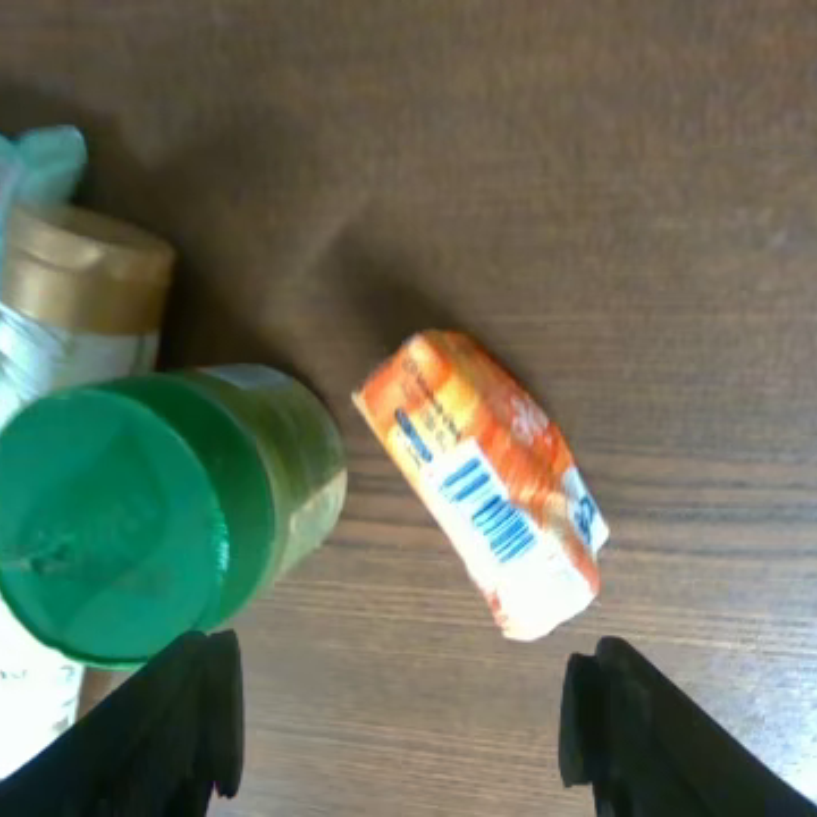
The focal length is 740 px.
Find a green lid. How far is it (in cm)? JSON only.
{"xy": [100, 520], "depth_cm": 16.5}
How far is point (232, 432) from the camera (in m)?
0.174
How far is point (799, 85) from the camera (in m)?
0.192
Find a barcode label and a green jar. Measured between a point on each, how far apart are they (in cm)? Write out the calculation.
Barcode label: pixel (464, 479), depth ≈ 17.3 cm
Green jar: pixel (162, 498), depth ≈ 16.1 cm
Difference in the image plane ≈ 6.7 cm
Depth difference = 17.3 - 16.1 = 1.2 cm
Straight-line distance = √(difference in the image plane² + depth difference²) = √(6.7² + 1.2²) = 6.8 cm
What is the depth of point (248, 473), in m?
0.170
